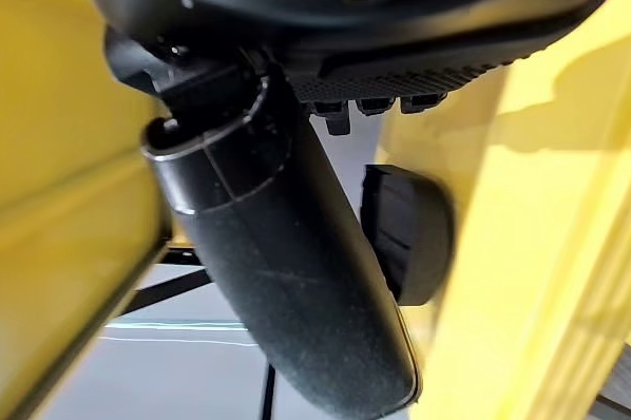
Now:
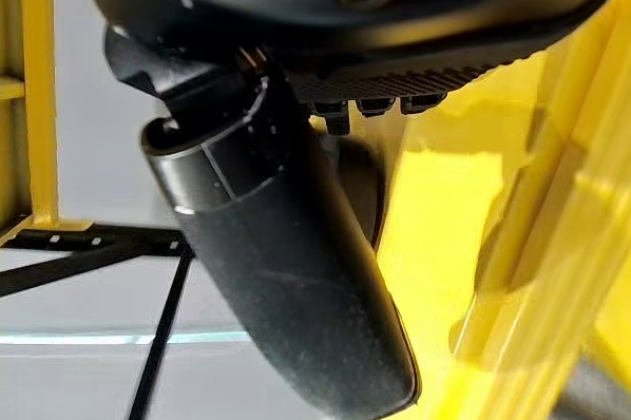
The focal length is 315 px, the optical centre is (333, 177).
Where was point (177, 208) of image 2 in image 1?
on the gripper
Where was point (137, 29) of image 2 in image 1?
on the gripper
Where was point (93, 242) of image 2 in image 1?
hidden
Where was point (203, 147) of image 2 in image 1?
on the gripper
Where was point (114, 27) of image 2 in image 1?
on the gripper
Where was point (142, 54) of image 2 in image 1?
on the gripper
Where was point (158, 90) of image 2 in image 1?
on the gripper
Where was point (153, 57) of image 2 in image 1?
on the gripper
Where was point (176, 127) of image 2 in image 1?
on the gripper
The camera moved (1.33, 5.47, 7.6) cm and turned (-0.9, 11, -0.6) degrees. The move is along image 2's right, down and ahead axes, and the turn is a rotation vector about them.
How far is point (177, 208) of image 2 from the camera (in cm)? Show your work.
In image 1: it moves with the camera, so can't triangulate
Depth ≈ 4.9 cm
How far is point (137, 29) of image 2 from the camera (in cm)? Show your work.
In image 1: it moves with the camera, so can't triangulate
Depth ≈ 4.9 cm
